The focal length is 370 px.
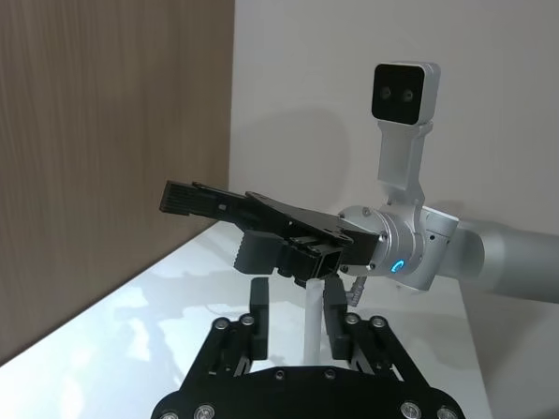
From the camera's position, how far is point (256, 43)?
0.729 m

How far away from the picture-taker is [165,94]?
0.568m

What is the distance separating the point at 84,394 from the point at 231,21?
2.179ft

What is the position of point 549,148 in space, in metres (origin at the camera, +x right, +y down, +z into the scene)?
(0.461, -0.104, 0.620)

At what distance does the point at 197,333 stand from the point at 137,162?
258 millimetres

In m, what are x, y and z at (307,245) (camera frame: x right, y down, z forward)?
(0.014, 0.018, 0.184)

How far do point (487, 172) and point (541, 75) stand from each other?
0.173 meters

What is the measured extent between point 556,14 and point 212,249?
2.233ft

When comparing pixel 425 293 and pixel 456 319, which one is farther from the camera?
pixel 425 293

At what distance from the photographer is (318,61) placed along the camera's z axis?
0.702 metres

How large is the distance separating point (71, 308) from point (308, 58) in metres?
0.577

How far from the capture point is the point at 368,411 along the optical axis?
0.119m

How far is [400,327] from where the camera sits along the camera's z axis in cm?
54.1

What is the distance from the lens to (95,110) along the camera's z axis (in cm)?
45.0

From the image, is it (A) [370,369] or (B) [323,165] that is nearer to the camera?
(A) [370,369]

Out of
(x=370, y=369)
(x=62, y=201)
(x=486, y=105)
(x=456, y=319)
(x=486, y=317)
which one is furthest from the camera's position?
(x=486, y=317)

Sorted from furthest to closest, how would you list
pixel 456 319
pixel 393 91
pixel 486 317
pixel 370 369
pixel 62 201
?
1. pixel 486 317
2. pixel 456 319
3. pixel 62 201
4. pixel 393 91
5. pixel 370 369

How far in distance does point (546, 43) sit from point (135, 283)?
741 mm

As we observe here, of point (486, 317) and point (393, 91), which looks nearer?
point (393, 91)

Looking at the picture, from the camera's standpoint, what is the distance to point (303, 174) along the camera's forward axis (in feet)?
2.586

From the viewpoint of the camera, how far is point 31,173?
1.260ft

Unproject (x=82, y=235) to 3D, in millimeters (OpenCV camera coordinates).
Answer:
(-249, 33, 466)

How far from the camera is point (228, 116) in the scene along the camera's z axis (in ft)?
2.568
